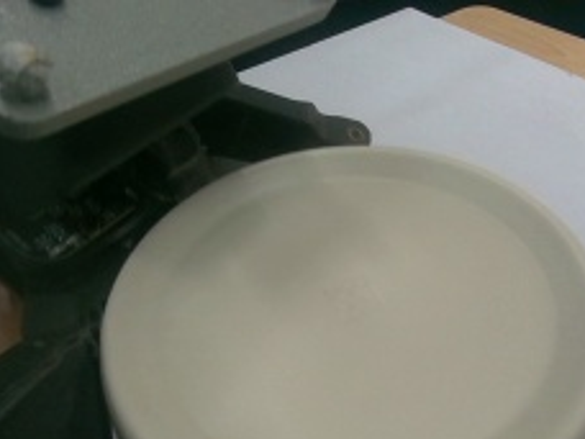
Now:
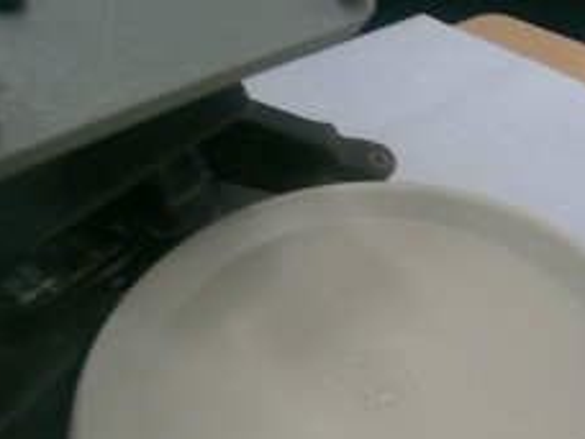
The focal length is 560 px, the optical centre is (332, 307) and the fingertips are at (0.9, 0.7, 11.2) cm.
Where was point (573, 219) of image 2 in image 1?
[551, 199]
